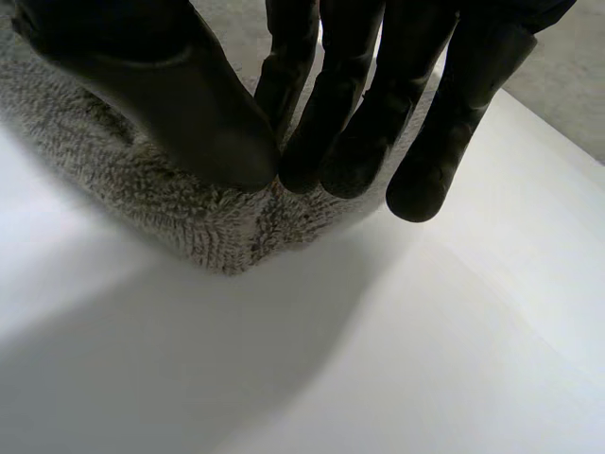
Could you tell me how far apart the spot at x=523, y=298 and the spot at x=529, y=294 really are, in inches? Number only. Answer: 0.4
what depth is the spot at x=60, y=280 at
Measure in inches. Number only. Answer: 4.7
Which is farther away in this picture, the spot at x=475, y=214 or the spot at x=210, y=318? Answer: spot at x=475, y=214
